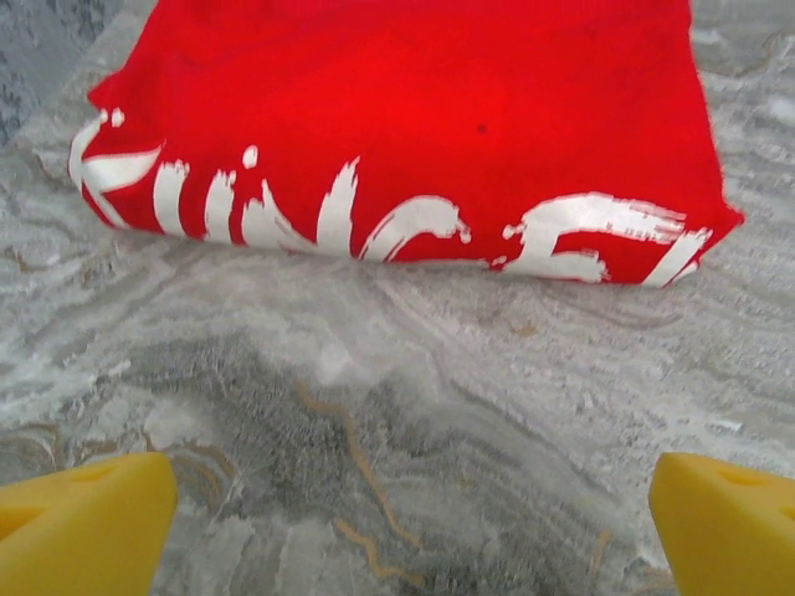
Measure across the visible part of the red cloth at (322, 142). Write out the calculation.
Physical size ~ 21.2 cm
Opposite edges: (75, 142), (712, 142)
Size in pixels = 712 - 75 = 637 px
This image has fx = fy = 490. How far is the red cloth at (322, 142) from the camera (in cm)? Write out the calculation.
Distance = focal length * physical size / size in pixels = 490 * 21.2 / 637 = 16.3 cm
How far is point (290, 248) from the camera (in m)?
0.182
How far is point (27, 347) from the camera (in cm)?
17.1
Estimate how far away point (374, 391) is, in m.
0.157
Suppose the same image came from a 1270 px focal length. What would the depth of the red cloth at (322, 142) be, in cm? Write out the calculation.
Distance = focal length * physical size / size in pixels = 1270 * 21.2 / 637 = 42.3 cm
